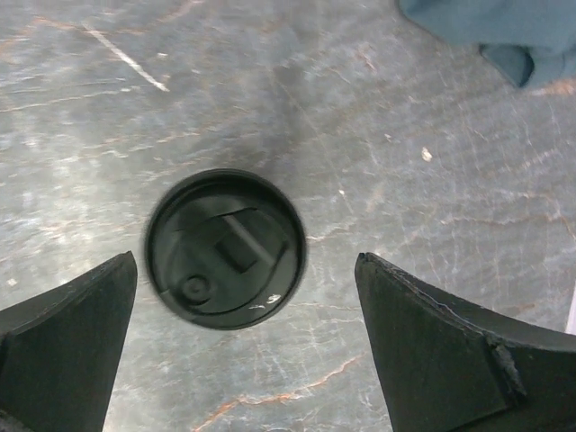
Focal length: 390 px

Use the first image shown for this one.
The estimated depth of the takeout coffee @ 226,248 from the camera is nineteen centimetres.
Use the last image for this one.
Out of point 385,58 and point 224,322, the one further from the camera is point 385,58.
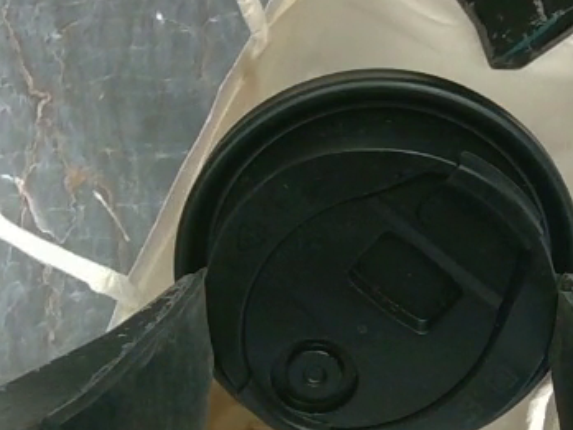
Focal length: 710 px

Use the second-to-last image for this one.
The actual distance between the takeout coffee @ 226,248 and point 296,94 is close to fourteen centimetres.
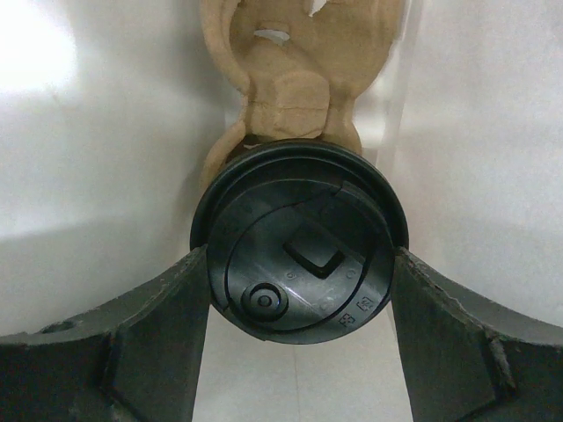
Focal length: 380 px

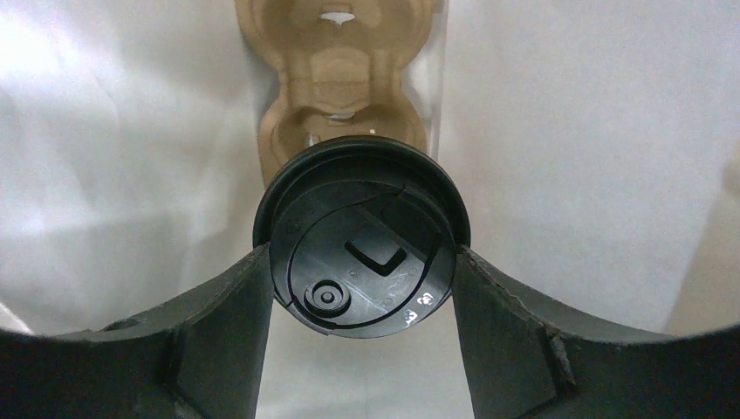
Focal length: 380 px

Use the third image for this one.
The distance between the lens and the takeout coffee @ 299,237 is fourteen centimetres.
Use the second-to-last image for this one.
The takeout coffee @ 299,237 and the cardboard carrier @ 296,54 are nine centimetres apart.
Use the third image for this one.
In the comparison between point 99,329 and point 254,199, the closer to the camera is point 99,329.
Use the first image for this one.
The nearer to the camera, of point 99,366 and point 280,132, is point 99,366.
